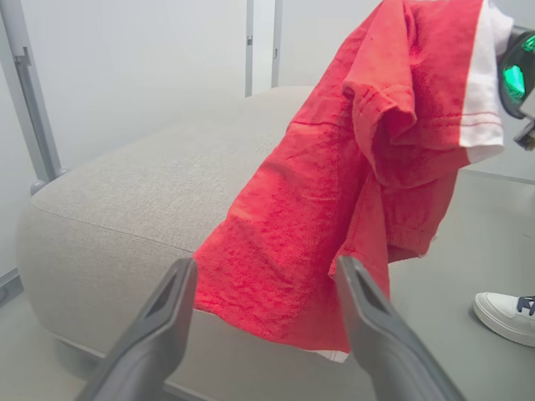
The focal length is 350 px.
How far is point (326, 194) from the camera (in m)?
0.219
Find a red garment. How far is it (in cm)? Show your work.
Pixel: (346, 194)
Edges: (254, 333), (488, 1)
Span in the image = sqrt((488 - 254)**2 + (333 - 1)**2) = 406 px
True span ~ 23.4 cm
Distance from the camera = focal length * true span / span in the image = 350 * 23.4 / 406 = 20.2 cm
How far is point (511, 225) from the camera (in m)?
1.127
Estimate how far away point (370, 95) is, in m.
0.162
